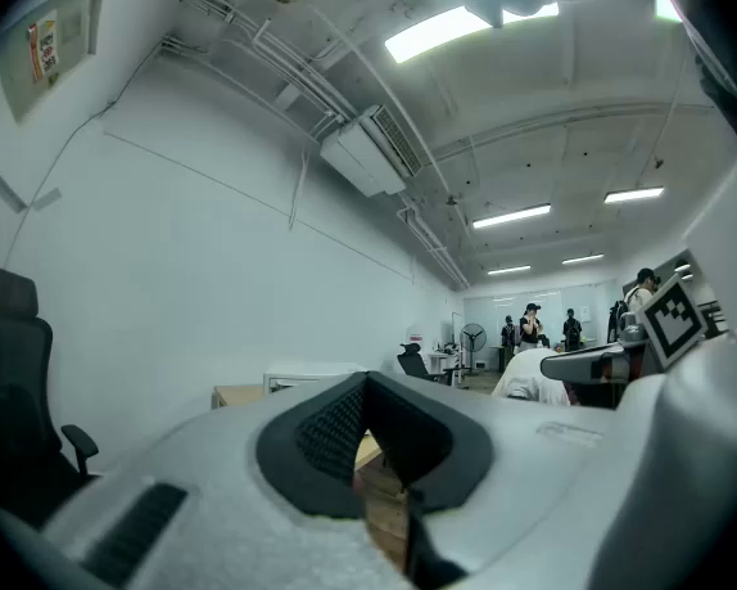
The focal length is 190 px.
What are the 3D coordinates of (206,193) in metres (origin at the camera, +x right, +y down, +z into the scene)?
(-1.131, -0.690, 0.992)

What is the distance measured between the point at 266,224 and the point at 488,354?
5944 millimetres

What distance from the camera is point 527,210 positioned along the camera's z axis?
6.877 feet

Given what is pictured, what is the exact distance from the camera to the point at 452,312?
514.1cm

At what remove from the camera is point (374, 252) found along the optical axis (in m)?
2.598

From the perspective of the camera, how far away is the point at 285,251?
1.531 m

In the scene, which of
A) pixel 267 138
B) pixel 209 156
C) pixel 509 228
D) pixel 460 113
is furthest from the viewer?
pixel 509 228

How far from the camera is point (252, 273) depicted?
1.287m

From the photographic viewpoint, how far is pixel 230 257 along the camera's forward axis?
1159 millimetres

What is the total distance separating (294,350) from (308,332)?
0.672ft

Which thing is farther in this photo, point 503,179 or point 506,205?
point 506,205

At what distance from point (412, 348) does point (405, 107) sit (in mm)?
2900

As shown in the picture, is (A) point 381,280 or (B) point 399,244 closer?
(A) point 381,280

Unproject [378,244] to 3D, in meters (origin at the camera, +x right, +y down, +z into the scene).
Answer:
(0.141, -0.714, 2.697)

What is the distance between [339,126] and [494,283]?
5709mm

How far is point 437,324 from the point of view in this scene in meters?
4.407

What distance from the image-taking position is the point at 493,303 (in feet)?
16.974

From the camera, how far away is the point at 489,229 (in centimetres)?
411.7

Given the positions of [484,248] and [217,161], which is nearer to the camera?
[217,161]

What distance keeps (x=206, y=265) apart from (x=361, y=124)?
169.9 centimetres

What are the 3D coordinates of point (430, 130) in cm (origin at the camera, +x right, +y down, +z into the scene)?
(74.3, -188.2, 174.8)

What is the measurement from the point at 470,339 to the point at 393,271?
3339mm

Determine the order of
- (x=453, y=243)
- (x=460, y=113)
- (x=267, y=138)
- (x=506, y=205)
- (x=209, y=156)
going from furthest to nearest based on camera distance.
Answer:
(x=453, y=243)
(x=506, y=205)
(x=460, y=113)
(x=267, y=138)
(x=209, y=156)
